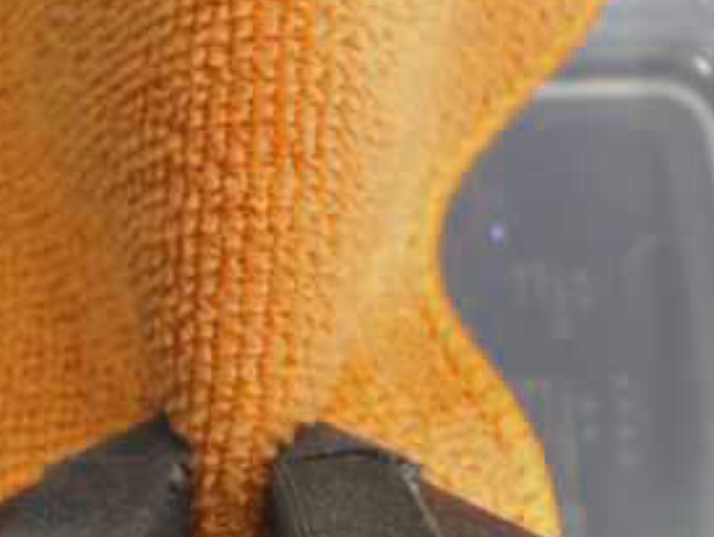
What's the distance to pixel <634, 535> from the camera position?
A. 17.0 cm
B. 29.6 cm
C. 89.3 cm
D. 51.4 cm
B
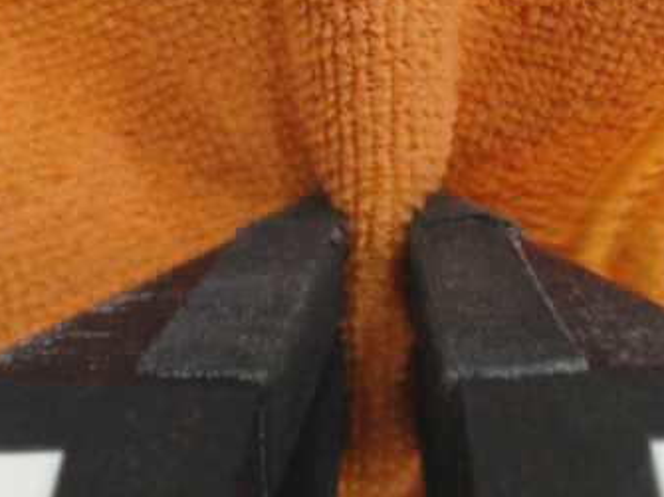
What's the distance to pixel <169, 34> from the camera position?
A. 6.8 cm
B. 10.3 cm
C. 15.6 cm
C
